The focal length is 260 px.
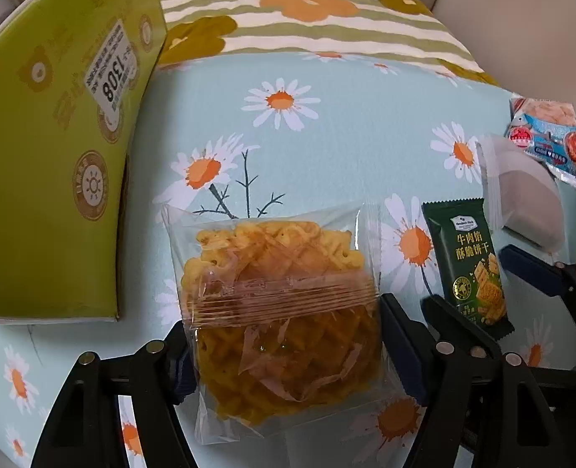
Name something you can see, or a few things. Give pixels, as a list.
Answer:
- green cardboard box [47, 163]

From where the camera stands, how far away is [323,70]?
18.6 cm

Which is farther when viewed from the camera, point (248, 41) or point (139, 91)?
point (248, 41)

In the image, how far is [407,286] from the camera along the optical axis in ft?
0.43

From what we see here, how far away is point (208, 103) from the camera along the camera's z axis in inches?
6.55

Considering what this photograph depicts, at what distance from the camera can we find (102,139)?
10.2cm

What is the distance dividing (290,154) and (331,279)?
0.286 ft

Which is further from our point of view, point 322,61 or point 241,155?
point 322,61

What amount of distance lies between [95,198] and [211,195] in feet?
0.22

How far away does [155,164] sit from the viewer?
0.15m

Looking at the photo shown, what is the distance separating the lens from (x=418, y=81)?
0.19 m

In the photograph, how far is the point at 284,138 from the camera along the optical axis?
158 millimetres

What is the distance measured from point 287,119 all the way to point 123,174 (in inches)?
4.52

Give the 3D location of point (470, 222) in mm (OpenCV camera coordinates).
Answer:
(124, -8, 143)

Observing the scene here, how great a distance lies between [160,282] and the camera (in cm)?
12.5

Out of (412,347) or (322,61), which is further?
(322,61)

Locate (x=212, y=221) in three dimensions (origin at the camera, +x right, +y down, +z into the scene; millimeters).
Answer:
(-42, -7, 137)

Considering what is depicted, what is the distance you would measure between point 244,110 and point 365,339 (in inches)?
6.33
